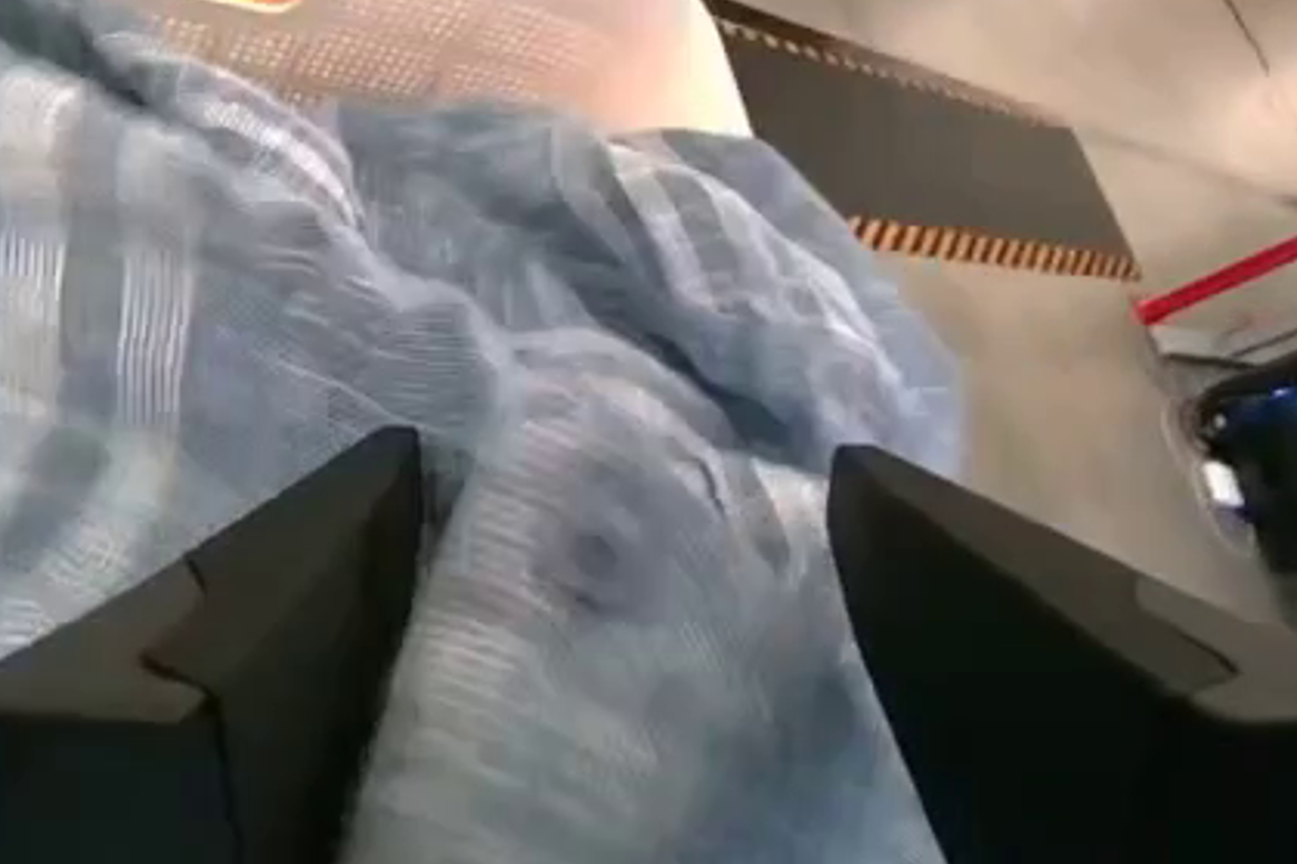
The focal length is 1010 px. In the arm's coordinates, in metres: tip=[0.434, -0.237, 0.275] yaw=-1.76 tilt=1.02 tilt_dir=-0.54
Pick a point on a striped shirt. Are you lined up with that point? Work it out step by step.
Striped shirt: at (589, 589)
Where the gripper would land if lowered vertically: (616, 511)
Error right in the picture ≈ -0.003 m
Error up in the picture ≈ -0.009 m
Picture right, in the arm's axes = (cos(yaw), sin(yaw)) = (cos(-1.76), sin(-1.76)) = (-0.188, -0.982)
Picture up, in the arm's axes = (-sin(yaw), cos(yaw)) = (0.982, -0.188)
Move = error right * picture right + error up * picture up = -0.003 * (-0.188, -0.982) + (-0.009) * (0.982, -0.188) = (-0.008, 0.005) m
Target = tip + move = (0.434, -0.237) + (-0.008, 0.005) = (0.426, -0.232) m
Length of the move = sqrt((-0.008)^2 + 0.005^2) = 0.009 m
Lined up (within 0.02 m)? 0.009 < 0.02, so yes
